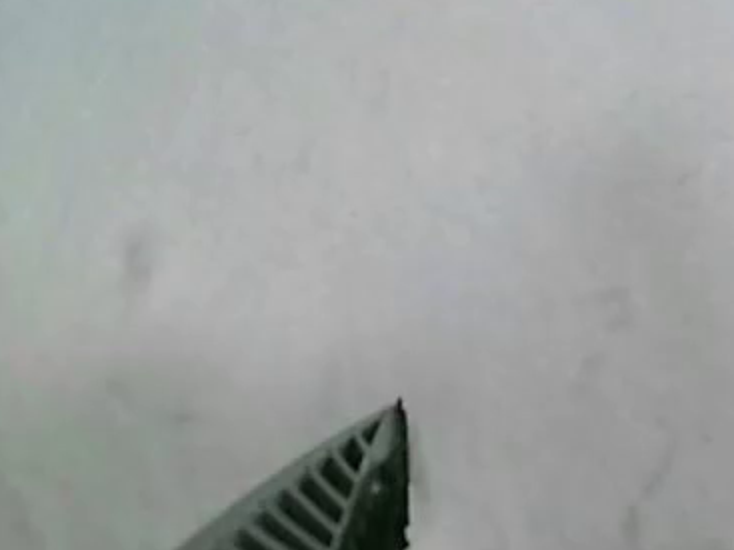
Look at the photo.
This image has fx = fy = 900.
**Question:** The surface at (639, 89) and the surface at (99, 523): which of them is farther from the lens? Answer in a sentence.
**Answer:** In terms of distance to the camera, between the surface at (639, 89) and the surface at (99, 523) the larger belongs to the surface at (639, 89).

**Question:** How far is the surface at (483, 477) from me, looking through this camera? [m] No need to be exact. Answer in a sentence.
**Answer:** Looking through the camera, the surface at (483, 477) is about 0.19 meters away.

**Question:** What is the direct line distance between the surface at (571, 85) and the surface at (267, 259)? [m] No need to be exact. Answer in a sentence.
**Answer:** The surface at (571, 85) and the surface at (267, 259) sit about 0.09 meters from each other.

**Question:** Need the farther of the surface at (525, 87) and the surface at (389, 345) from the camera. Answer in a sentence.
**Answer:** Comparing the surface at (389, 345) and the surface at (525, 87), the more distant object is the surface at (525, 87).

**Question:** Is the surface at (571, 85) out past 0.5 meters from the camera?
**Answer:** no

